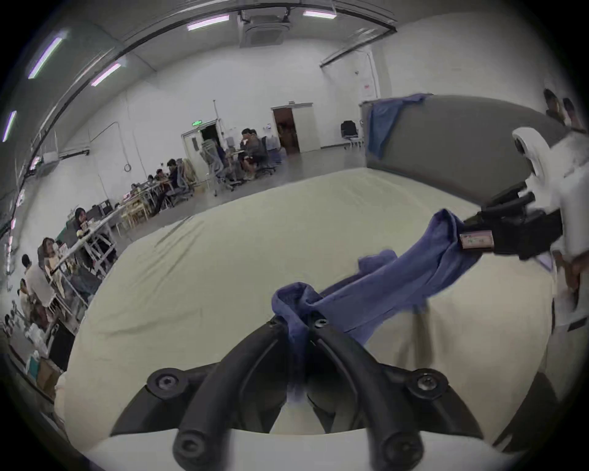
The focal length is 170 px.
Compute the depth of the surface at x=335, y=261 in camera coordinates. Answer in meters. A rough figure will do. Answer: 0.5
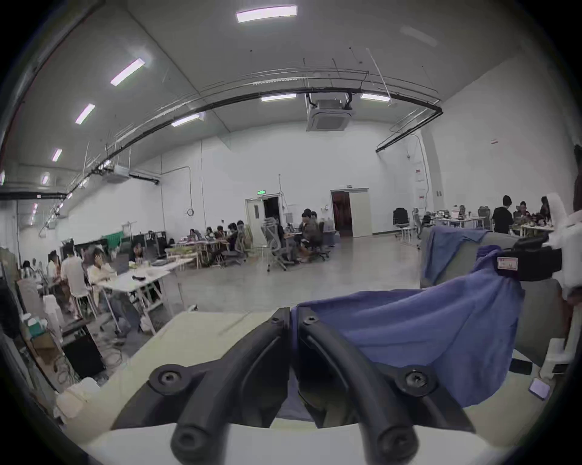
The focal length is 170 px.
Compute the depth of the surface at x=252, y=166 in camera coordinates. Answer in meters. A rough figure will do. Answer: 6.9
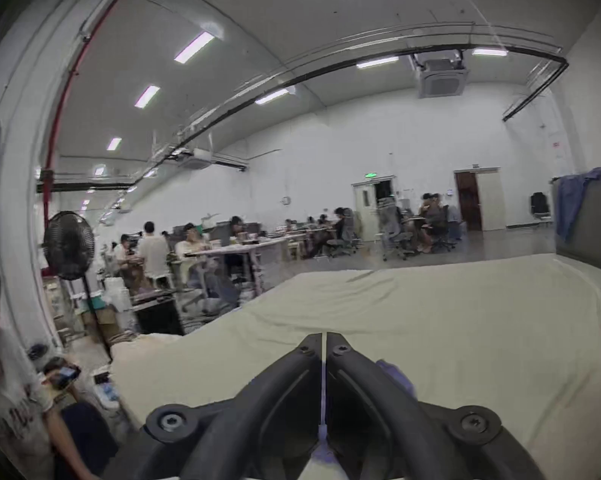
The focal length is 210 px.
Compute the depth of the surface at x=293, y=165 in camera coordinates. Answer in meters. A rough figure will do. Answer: 8.3
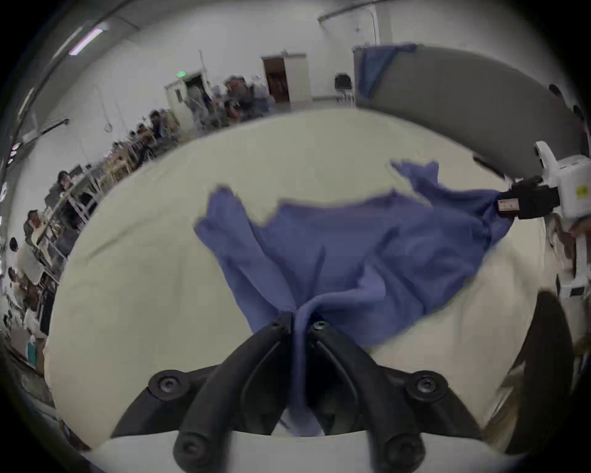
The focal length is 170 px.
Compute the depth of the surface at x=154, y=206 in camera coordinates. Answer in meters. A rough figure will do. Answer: 0.4
